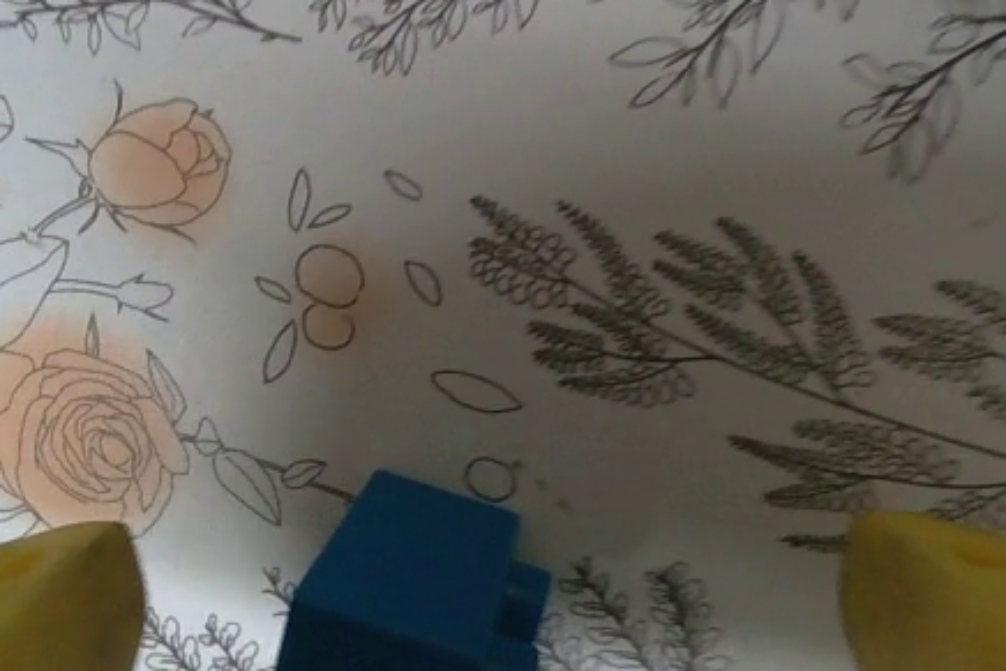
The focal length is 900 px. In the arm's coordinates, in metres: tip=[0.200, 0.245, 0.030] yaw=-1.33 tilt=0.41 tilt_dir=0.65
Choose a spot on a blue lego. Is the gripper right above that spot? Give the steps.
Blue lego: at (402, 635)
Where the gripper would land: (498, 546)
Gap right in the image ~ -0.007 m
Gap up in the image ~ -0.004 m
Image right, in the arm's axes = (cos(yaw), sin(yaw)) = (cos(-1.33), sin(-1.33)) = (0.238, -0.971)
Image up, in the arm's axes = (-sin(yaw), cos(yaw)) = (0.971, 0.238)
Move = gap right * image right + gap up * image up = -0.007 * (0.238, -0.971) + (-0.004) * (0.971, 0.238) = (-0.006, 0.006) m
Goal = tip + move = (0.200, 0.245) + (-0.006, 0.006) = (0.194, 0.251) m
Length of the move = sqrt((-0.006)**2 + 0.006**2) = 0.008 m
Lined up (within 0.02 m)? 0.008 < 0.02, so yes
